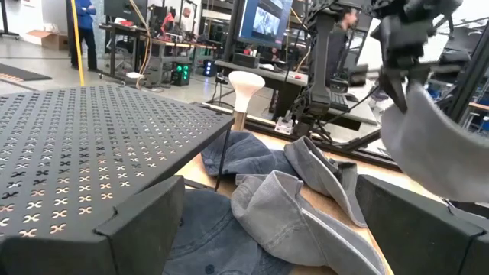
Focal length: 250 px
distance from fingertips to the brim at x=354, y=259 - 22 centimeters.
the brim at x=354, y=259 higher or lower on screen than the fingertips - Lower.
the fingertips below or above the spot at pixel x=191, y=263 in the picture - Above.
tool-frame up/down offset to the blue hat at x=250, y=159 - Down 13 centimeters.
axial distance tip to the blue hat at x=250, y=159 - 32 centimeters.
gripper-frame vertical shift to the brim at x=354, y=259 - Down 16 centimeters.
